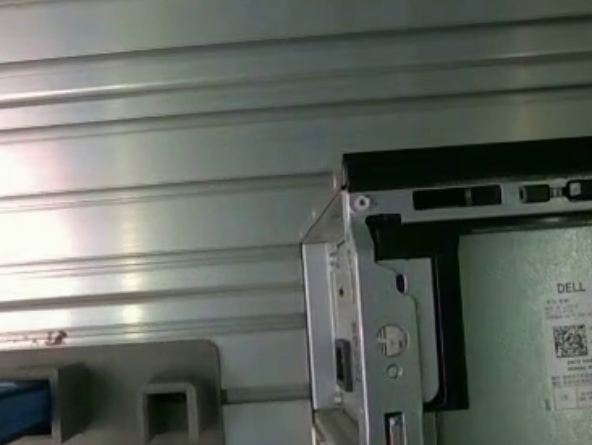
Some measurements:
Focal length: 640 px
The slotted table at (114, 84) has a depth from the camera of 0.374 m.
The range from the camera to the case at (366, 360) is 0.188 m.
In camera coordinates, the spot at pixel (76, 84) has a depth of 0.372 m.
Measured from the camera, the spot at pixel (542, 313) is 0.208 m away.
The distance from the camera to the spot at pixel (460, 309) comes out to 0.197 m.
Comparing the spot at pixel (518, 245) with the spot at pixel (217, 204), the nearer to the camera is the spot at pixel (518, 245).
